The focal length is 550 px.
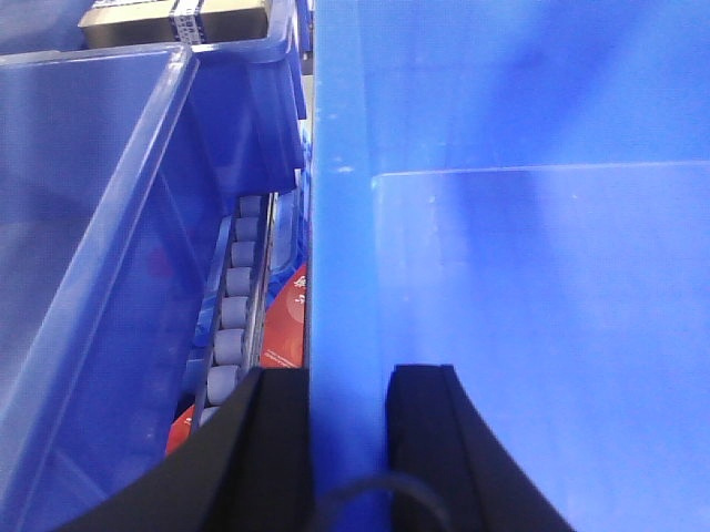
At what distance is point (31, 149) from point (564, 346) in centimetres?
45.9

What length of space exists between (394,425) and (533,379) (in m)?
0.19

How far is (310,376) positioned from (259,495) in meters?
0.03

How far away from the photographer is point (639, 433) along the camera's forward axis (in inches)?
10.00

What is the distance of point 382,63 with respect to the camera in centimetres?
29.4

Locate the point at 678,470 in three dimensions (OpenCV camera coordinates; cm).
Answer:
(15.6, 10.6, 25.5)

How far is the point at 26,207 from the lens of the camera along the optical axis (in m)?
0.53

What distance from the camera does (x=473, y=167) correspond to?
13.09 inches

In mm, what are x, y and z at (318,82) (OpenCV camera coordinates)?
(-8, -57, 198)

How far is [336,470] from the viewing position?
0.10 meters

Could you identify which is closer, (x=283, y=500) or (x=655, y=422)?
(x=283, y=500)

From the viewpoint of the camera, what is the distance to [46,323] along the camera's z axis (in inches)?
9.54

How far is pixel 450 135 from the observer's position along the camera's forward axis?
1.049 ft

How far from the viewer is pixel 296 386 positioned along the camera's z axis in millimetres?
106

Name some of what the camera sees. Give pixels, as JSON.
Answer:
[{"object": "red sheet", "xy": [291, 316]}]

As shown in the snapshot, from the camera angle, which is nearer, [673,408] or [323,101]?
[323,101]

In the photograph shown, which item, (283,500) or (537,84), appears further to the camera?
(537,84)

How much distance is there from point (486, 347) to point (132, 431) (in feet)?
0.67
